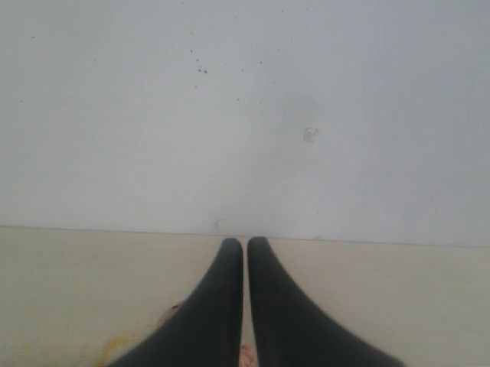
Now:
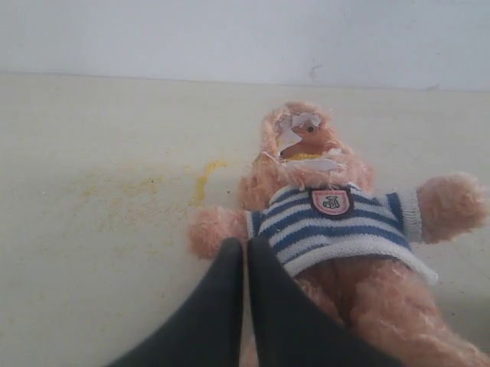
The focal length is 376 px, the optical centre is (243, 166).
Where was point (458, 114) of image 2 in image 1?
[336, 266]
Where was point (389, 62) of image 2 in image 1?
[280, 218]
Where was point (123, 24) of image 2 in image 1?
[37, 183]
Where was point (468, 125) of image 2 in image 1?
[343, 279]
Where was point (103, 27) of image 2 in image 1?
[16, 185]
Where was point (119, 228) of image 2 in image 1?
out of view
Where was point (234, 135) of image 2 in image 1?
[138, 301]
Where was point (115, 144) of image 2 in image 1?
[14, 320]
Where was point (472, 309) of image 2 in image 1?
out of view
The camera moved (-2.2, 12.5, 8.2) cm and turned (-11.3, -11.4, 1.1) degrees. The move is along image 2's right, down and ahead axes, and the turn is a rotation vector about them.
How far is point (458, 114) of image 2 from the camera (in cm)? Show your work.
In image 1: (336, 266)
Lens distortion: small
Without the rotation = (336, 266) rotated by (11.3, 11.4, -1.1) degrees = (418, 191)
Shift in y = 191 - 114 = 77 px
Pixels from centre = 191 - 166 = 25 px
Depth = (focal length · move down - pixels from centre · move ahead) / shift = (376 · 12.5 - 25 · 8.2) / 77 = (4700 - 205) / 77 = 4495 / 77 = 58.4 cm
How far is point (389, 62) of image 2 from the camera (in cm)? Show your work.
In image 1: (280, 218)
Lens distortion: small
Without the rotation = (280, 218) rotated by (11.3, 11.4, -1.1) degrees = (358, 142)
Shift in y = 142 - 62 = 80 px
Pixels from centre = 142 - 166 = -24 px
Depth = (focal length · move down - pixels from centre · move ahead) / shift = (376 · 12.5 - (-24) · 8.2) / 80 = (4700 - (-196.8)) / 80 = 4896.8 / 80 = 61.2 cm
